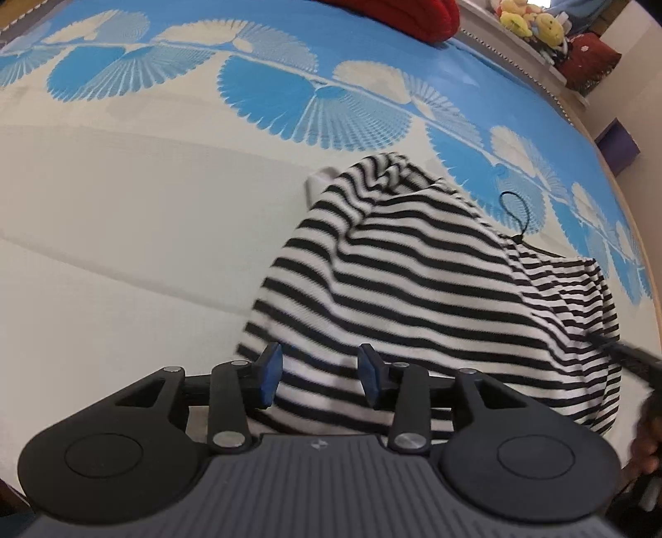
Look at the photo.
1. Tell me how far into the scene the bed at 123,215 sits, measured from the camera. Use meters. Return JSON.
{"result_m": 0.209}
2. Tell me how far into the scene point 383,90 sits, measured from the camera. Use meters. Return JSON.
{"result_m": 0.398}
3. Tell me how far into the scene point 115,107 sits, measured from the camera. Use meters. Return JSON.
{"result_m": 0.245}
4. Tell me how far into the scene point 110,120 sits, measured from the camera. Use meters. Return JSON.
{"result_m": 0.238}
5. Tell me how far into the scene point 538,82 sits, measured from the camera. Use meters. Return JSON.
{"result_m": 0.943}
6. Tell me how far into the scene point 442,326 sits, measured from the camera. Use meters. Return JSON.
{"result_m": 0.204}
